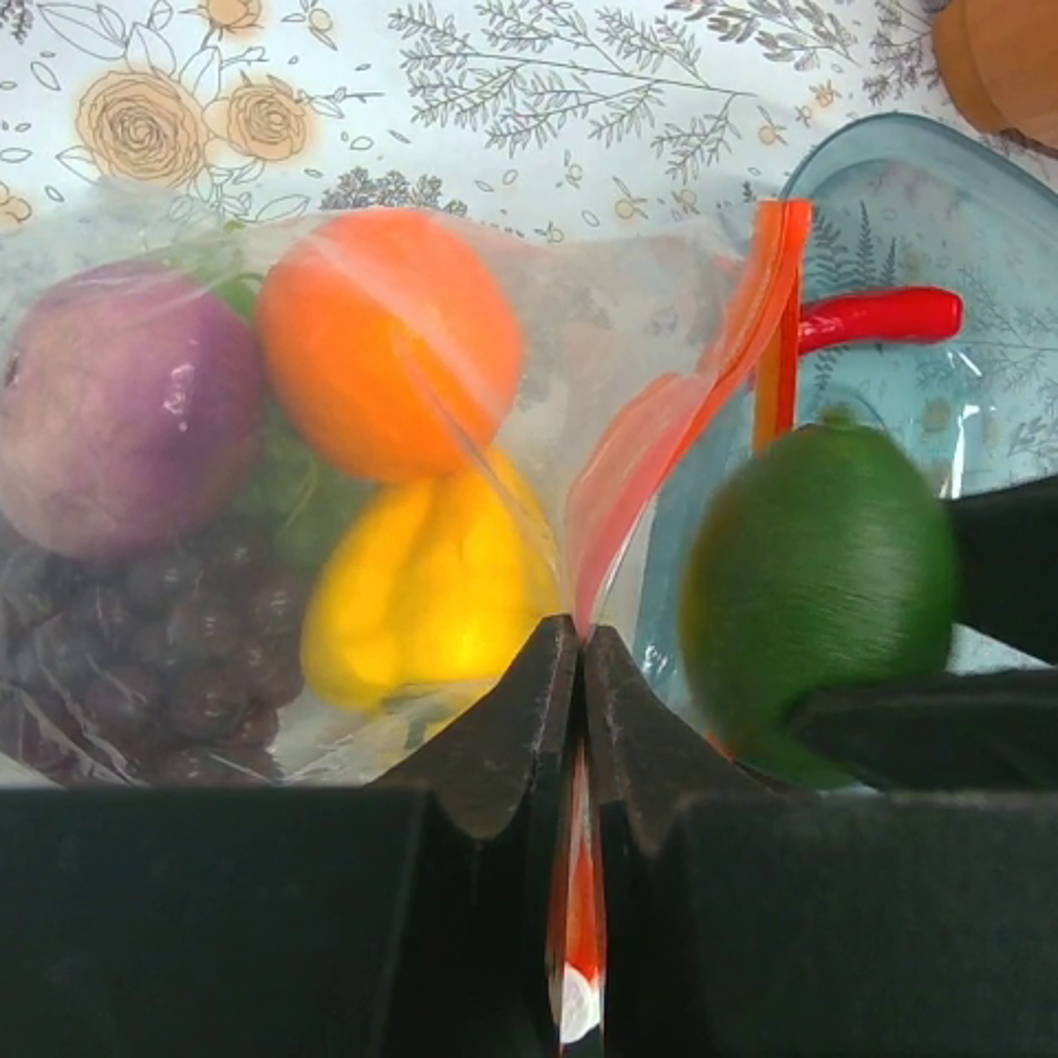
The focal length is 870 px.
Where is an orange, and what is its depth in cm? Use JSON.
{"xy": [391, 331], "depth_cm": 22.9}
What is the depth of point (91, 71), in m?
0.281
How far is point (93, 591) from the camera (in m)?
0.255
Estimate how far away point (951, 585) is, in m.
0.183
